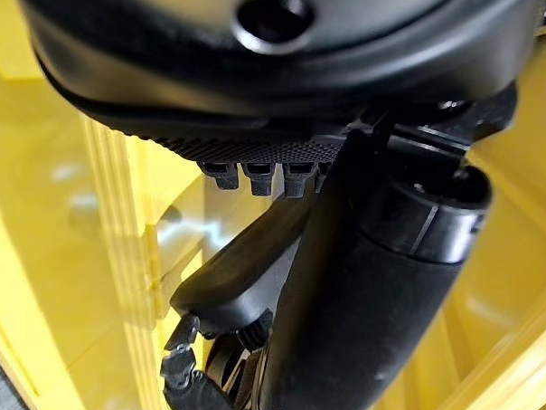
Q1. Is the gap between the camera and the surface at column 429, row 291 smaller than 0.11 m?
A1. yes

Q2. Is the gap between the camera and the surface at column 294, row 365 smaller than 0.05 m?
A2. no

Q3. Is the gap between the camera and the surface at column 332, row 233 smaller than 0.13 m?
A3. yes

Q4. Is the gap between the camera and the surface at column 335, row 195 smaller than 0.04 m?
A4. no

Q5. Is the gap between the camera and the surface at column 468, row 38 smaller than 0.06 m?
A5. yes

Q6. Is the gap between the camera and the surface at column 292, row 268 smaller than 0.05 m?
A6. no

